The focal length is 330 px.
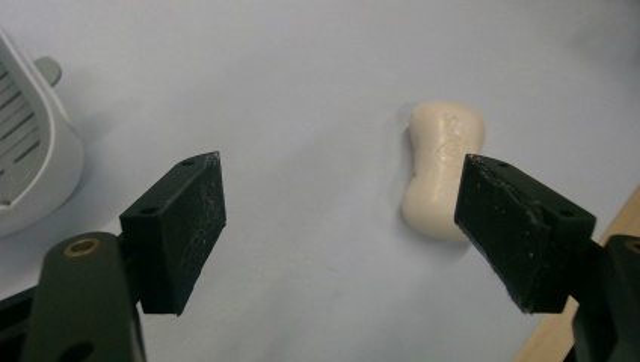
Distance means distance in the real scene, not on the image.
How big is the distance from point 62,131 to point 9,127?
4.2 centimetres

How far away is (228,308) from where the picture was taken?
0.184 metres

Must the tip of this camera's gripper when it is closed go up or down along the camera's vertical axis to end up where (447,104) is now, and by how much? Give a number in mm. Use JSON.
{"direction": "up", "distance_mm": 46}

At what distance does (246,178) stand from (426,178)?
0.372ft

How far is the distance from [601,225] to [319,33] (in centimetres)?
25.0

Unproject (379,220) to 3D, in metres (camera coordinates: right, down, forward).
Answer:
(0.038, 0.026, 0.212)

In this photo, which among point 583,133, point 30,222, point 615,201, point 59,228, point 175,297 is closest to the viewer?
point 175,297

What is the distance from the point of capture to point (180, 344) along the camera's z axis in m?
0.175

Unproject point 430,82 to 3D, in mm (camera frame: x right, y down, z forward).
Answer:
(87, -78, 258)

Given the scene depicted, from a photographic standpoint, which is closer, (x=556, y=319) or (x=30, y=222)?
(x=30, y=222)

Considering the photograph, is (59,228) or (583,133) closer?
(59,228)

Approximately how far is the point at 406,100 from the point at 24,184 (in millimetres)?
235

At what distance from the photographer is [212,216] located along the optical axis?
97mm

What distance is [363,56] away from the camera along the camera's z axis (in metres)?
0.259

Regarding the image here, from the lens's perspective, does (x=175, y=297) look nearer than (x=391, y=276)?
Yes

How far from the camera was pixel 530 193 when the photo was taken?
80 mm

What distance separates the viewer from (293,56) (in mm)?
253

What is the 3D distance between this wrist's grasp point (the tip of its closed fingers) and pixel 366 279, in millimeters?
112

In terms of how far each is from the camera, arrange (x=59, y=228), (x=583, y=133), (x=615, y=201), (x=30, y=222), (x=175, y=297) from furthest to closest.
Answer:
(x=583, y=133), (x=615, y=201), (x=59, y=228), (x=30, y=222), (x=175, y=297)

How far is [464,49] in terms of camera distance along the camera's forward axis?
27.4 cm

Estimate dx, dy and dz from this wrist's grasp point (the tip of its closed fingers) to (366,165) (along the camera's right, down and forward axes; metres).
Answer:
(0.027, -0.006, 0.119)

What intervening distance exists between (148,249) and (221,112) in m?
0.173

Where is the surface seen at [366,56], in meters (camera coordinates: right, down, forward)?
(0.036, -0.099, 0.260)

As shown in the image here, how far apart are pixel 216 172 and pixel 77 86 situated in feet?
0.644

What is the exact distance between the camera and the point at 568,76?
276mm

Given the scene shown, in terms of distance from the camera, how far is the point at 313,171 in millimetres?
220

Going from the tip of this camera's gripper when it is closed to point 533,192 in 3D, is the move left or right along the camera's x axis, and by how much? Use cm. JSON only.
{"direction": "right", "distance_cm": 4.8}
